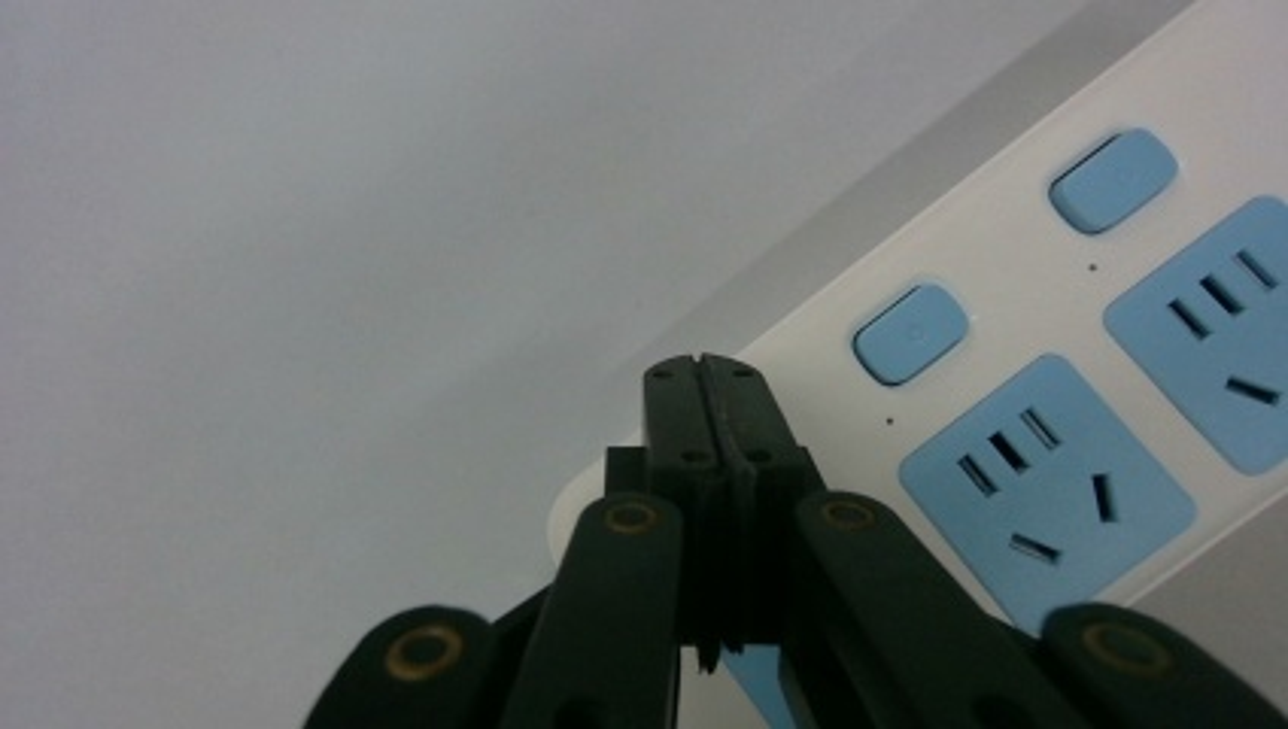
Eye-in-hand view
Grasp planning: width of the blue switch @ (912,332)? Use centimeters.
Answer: 1.1
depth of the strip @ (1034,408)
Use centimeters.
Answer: 10.9
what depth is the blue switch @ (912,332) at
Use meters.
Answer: 0.112
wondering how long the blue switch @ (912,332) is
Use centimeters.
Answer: 1.9
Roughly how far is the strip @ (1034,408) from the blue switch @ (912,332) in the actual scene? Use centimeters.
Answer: 2.3
